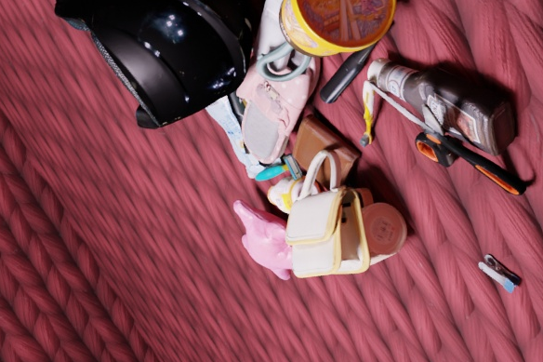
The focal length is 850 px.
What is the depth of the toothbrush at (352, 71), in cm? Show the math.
Edges: (377, 40), (325, 103)
Actual span parallel to the image plane ≈ 10.3 cm
Span in the image = √((377 − 325)² + (103 − 40)²) = 82 px
Distance = focal length × actual span / span in the image = 850 × 10.3 / 82 = 106.8 cm
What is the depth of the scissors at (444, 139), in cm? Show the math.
Edges: (372, 82), (503, 189)
Actual span parallel to the image plane ≈ 18.8 cm
Span in the image = √((503 − 372)² + (189 − 82)²) = 169 px
Distance = focal length × actual span / span in the image = 850 × 18.8 / 169 = 94.6 cm
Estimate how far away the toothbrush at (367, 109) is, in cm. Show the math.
Edges: (370, 82), (367, 146)
Actual span parallel to the image plane ≈ 8.1 cm
Span in the image = √((370 − 367)² + (146 − 82)²) = 64 px
Distance = focal length × actual span / span in the image = 850 × 8.1 / 64 = 107.6 cm
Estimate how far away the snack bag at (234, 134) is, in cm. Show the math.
Edges: (218, 99), (272, 178)
Actual span parallel to the image plane ≈ 16.1 cm
Span in the image = √((272 − 218)² + (178 − 99)²) = 96 px
Distance = focal length × actual span / span in the image = 850 × 16.1 / 96 = 142.6 cm
